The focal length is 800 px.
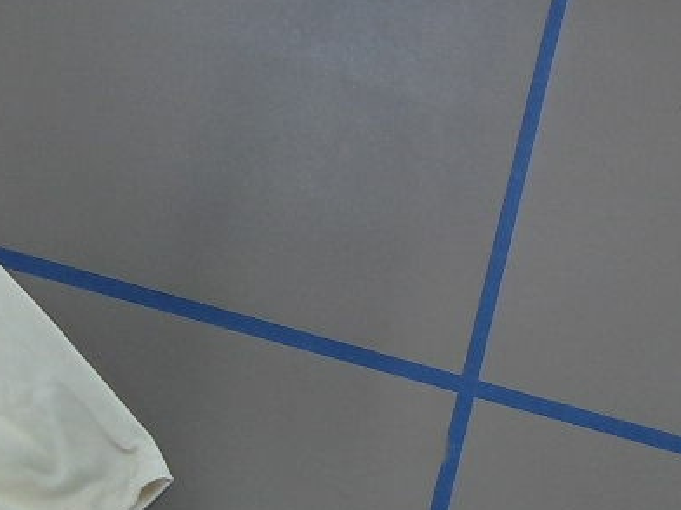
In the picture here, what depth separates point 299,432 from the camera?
1.436 feet

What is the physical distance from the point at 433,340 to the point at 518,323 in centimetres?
5.2

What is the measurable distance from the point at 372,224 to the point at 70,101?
0.185 meters

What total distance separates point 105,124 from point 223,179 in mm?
73

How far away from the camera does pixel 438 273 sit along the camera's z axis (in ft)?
1.524

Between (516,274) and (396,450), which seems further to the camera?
(516,274)

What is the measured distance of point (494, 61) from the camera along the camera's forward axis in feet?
1.623

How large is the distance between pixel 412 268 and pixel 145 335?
155 mm

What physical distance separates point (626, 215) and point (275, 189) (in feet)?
0.692

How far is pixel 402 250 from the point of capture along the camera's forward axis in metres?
0.465

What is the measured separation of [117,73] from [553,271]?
277mm

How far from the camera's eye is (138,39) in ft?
1.545

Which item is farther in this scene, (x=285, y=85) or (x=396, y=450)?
(x=285, y=85)

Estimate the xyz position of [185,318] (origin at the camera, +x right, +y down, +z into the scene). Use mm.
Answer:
(-86, 35, 443)

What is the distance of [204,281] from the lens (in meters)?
0.448

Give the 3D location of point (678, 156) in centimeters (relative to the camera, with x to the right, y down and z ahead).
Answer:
(20.8, -6.0, 49.7)

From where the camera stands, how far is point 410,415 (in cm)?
44.7

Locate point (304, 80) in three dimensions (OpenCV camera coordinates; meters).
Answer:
(-0.021, -0.102, 0.478)

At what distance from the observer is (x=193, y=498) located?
42.5cm

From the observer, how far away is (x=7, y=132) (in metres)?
0.451
